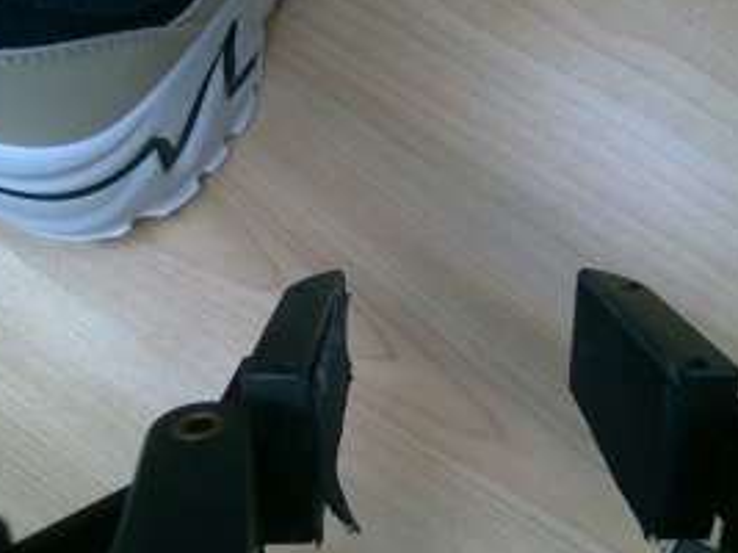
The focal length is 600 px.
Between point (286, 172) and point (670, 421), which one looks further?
point (286, 172)

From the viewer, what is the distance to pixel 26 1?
0.103m

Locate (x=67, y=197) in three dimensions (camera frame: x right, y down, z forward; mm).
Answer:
(-75, -20, 154)

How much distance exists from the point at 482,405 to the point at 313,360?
11.0cm

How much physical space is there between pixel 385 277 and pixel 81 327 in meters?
0.090

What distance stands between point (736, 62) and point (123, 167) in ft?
0.604

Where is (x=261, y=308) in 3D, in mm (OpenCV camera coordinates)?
(-31, 9, 180)

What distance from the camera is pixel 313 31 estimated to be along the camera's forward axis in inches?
7.27

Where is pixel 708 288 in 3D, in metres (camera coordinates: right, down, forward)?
(0.105, 0.004, 0.177)

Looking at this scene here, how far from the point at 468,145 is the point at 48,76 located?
111mm

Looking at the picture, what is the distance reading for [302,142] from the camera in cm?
18.3

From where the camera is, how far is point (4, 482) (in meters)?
0.178

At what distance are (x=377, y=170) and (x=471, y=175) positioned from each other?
0.029 m

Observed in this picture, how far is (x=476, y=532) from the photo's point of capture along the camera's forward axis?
6.88 inches

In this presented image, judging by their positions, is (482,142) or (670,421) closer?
(670,421)

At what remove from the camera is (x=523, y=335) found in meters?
0.178

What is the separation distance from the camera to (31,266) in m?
0.182

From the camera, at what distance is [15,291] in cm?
18.2

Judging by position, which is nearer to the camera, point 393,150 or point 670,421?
point 670,421

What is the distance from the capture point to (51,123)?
135 mm

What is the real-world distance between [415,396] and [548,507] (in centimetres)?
5.1
